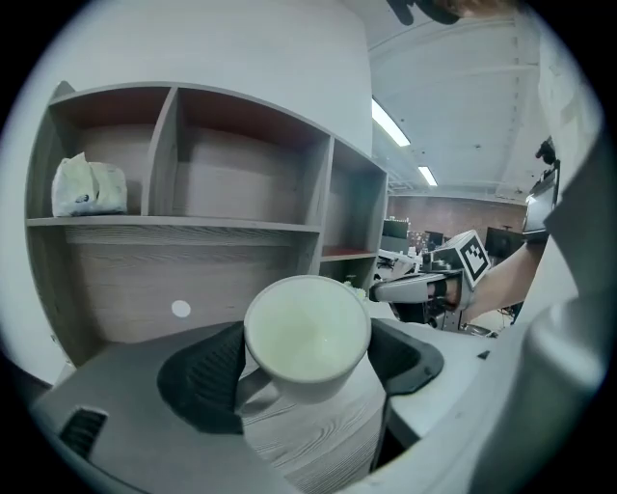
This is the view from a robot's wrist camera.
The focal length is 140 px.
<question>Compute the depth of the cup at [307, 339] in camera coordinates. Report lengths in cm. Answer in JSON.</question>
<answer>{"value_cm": 7.8}</answer>
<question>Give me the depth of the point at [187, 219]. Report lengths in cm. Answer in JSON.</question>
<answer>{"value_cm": 17.5}</answer>
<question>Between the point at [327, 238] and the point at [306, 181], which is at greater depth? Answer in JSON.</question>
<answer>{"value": "point at [327, 238]"}</answer>
